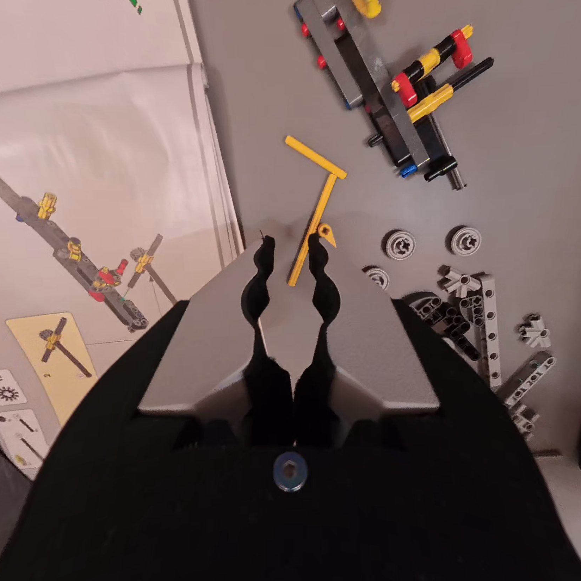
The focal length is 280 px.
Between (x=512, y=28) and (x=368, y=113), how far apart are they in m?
0.08

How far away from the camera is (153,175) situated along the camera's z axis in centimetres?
15.1

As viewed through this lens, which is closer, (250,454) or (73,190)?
(250,454)

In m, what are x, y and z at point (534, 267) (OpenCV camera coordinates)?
(0.162, -0.016, 0.183)

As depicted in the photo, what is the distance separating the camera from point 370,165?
0.16 meters

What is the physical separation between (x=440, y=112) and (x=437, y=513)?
0.18m

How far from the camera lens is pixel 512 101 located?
0.489 ft

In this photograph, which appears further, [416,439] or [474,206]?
[474,206]

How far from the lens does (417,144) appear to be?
14.8cm

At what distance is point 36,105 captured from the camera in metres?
0.13

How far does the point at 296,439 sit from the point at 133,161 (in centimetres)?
19.4

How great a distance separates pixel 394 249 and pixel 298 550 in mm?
156

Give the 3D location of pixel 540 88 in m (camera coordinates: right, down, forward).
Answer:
(0.139, -0.112, 0.147)

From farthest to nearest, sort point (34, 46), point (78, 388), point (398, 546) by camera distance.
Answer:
point (78, 388) → point (34, 46) → point (398, 546)

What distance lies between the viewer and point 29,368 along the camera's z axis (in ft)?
0.65

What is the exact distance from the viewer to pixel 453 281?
0.589 ft

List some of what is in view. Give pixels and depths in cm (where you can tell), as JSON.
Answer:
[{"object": "small yellow connector", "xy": [326, 234]}, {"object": "open instruction booklet", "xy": [85, 155], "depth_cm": 14.3}]

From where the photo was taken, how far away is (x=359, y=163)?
0.524 ft
